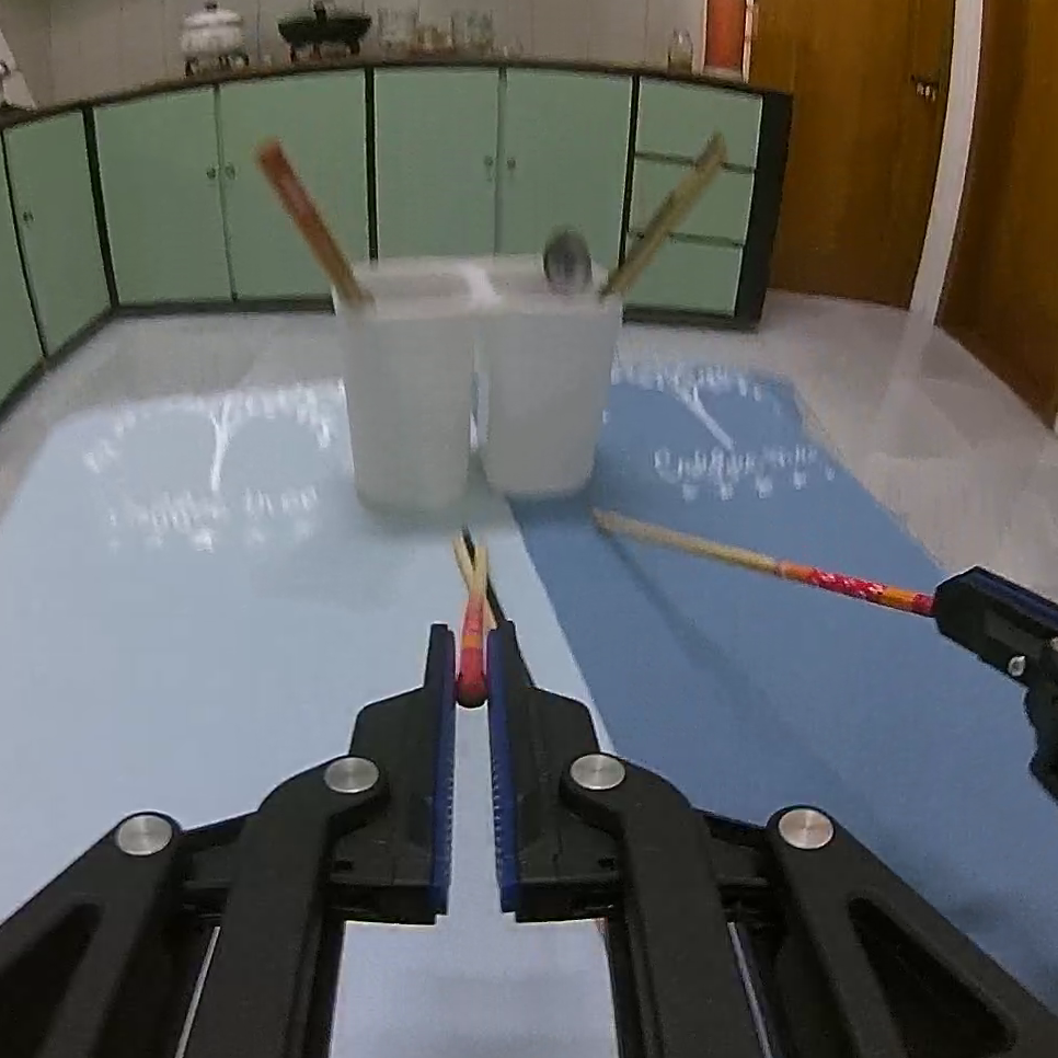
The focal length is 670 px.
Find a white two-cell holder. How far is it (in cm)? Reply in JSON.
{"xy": [411, 344], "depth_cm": 32.3}
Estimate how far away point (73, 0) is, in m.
1.847
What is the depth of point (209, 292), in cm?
202.7
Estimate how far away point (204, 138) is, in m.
1.735
